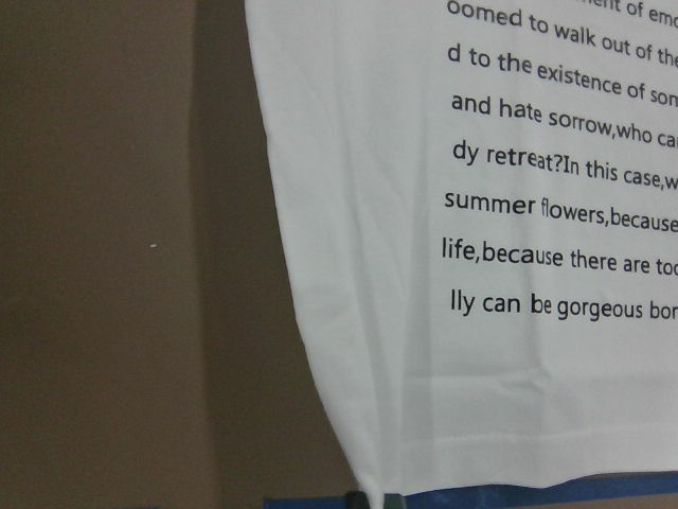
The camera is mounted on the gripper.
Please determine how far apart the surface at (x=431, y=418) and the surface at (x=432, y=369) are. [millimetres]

roughly 21 mm

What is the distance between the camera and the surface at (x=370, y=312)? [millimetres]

roughly 190 mm

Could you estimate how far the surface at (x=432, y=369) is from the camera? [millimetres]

roughly 212 mm

